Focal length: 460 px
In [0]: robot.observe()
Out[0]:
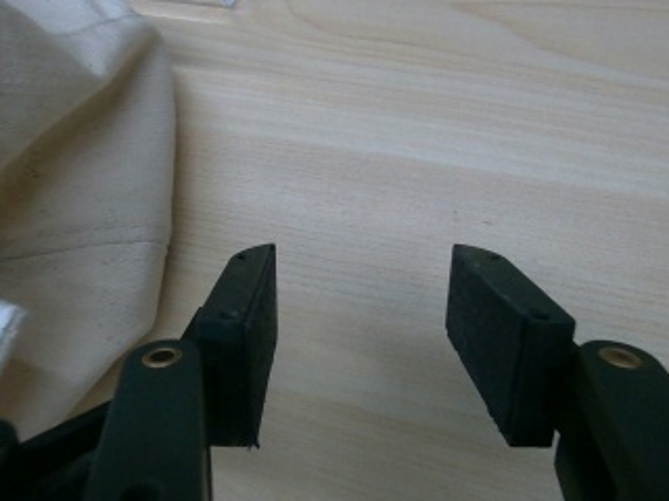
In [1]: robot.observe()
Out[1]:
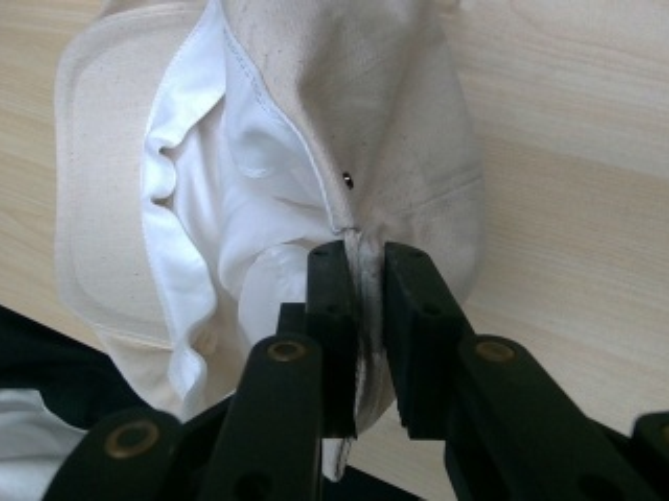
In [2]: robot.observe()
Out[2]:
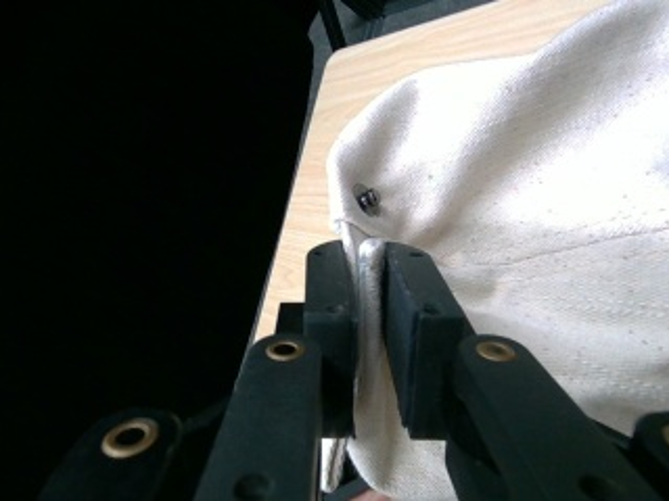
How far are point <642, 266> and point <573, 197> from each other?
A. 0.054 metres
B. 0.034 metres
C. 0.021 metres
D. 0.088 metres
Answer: B
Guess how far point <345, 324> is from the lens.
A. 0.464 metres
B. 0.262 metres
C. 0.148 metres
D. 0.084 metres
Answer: D
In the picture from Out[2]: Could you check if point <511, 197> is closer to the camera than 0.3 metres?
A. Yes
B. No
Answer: A
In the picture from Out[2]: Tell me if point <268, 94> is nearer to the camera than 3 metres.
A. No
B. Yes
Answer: B
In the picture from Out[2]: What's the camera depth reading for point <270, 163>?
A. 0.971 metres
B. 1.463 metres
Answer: B
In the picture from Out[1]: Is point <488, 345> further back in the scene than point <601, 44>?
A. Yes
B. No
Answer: B
